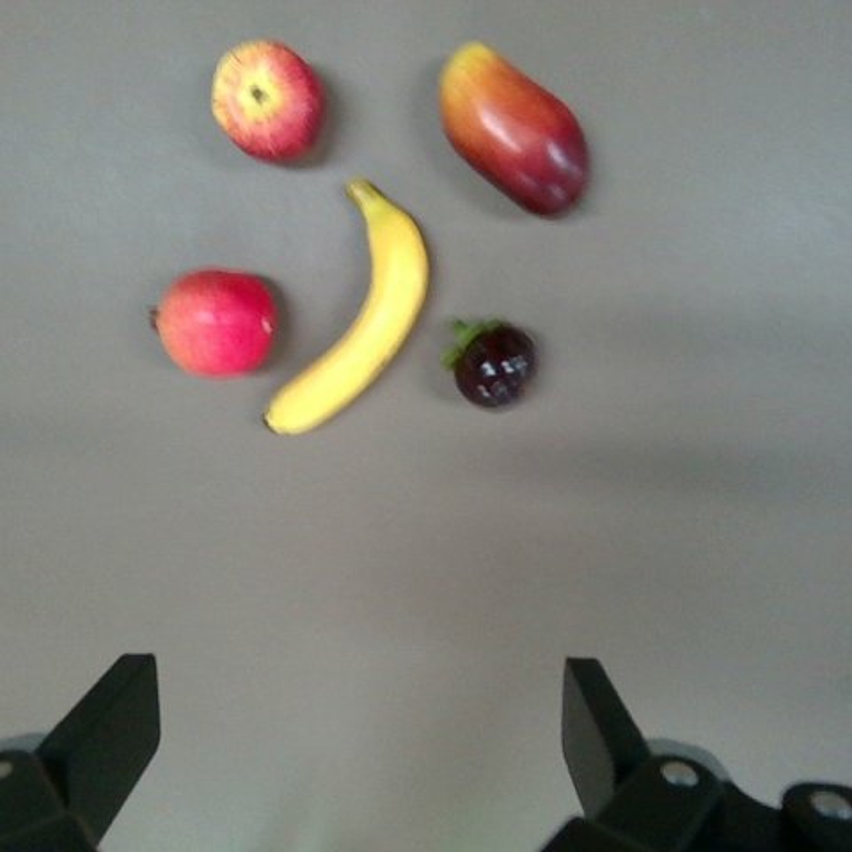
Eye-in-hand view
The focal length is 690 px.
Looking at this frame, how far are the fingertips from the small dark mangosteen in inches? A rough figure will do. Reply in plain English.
It's 13 in.

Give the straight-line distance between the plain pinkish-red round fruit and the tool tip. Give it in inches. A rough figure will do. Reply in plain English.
I'd put it at 13 in.

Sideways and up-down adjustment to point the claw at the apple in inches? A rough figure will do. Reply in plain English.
Needs 3 in to the left and 10 in up to point at the apple.

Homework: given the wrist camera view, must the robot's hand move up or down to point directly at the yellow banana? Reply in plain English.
Up, in its own frame.

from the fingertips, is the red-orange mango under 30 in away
yes

